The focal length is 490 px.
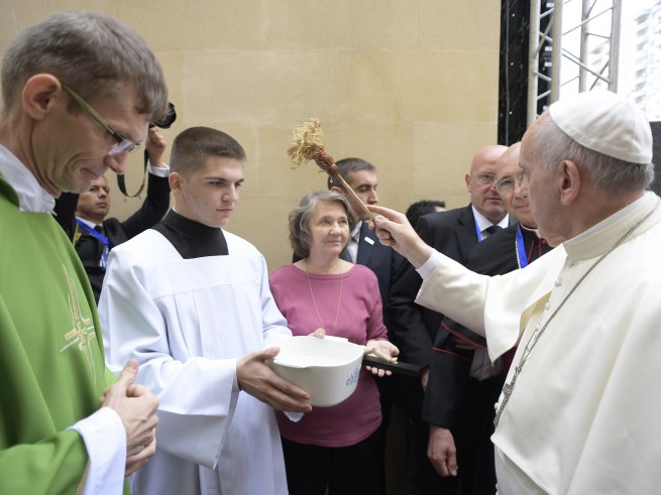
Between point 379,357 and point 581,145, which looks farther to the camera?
point 379,357

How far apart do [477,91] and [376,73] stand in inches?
38.4

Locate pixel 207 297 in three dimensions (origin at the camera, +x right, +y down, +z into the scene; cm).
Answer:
(-56, 23, 226)

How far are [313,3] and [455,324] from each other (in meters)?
3.55

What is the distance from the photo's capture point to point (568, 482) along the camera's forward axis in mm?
1396

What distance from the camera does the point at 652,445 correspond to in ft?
4.06

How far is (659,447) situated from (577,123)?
941 mm

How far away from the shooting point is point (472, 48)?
4682 millimetres

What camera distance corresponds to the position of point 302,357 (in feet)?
7.79

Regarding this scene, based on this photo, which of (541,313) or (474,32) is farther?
(474,32)

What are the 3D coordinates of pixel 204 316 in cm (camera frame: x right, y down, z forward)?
(-57, 31, 223)

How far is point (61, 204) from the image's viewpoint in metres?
2.09

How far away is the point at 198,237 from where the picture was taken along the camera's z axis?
2.37 m

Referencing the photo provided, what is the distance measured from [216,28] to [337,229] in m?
2.81

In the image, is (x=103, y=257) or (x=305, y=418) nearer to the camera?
(x=305, y=418)

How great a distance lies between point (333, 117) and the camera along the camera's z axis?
4747 millimetres

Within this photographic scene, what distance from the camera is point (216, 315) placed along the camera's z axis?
7.44 ft

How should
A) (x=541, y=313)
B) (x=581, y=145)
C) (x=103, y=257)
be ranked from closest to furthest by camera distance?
1. (x=581, y=145)
2. (x=541, y=313)
3. (x=103, y=257)

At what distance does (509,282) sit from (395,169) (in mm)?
2680

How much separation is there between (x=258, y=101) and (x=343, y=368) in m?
3.43

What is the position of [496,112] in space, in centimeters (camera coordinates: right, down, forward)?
(157, -128, 471)

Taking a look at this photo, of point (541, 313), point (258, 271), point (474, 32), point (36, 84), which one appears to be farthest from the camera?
point (474, 32)

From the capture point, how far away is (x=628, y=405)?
1.29 meters
